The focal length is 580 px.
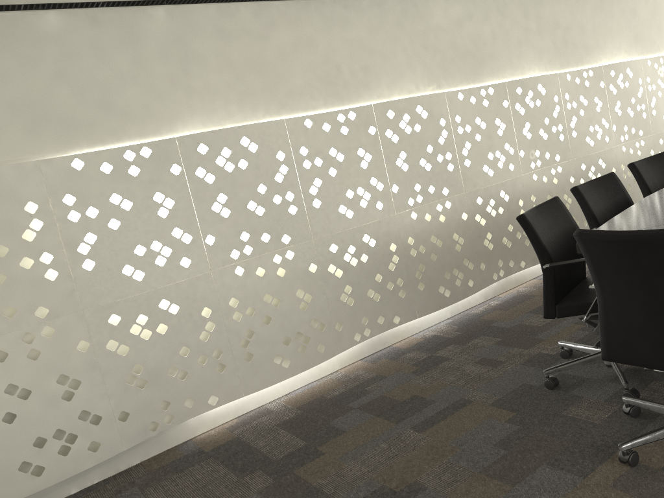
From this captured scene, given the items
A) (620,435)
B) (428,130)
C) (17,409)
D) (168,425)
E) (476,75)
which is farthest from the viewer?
(476,75)

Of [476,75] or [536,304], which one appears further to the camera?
[476,75]

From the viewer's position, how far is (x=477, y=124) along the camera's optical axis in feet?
12.5

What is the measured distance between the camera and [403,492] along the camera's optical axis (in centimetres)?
194

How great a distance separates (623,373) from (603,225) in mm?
663

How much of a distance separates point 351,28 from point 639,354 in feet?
7.78

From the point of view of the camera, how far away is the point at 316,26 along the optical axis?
125 inches

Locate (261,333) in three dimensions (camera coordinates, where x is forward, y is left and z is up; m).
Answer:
(2.91, 0.36, -0.43)

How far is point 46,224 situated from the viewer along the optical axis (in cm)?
238

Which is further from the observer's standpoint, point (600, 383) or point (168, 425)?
point (168, 425)

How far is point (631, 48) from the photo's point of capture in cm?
492

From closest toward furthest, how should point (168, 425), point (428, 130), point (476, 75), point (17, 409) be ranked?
point (17, 409), point (168, 425), point (428, 130), point (476, 75)

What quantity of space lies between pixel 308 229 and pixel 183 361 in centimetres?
93

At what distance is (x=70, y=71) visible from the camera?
2.49 m

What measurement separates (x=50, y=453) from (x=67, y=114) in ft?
4.68

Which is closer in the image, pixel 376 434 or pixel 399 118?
pixel 376 434

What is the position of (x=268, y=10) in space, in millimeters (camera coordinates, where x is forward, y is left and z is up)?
(3014, 335, 1252)

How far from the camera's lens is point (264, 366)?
2.91 m

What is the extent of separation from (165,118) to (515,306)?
237 cm

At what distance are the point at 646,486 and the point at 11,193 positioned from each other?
2.47 metres

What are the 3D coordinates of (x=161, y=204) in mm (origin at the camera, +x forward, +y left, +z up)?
(2643, 782, 204)

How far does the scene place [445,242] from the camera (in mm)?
3628

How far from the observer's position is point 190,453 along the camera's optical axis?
2.61m
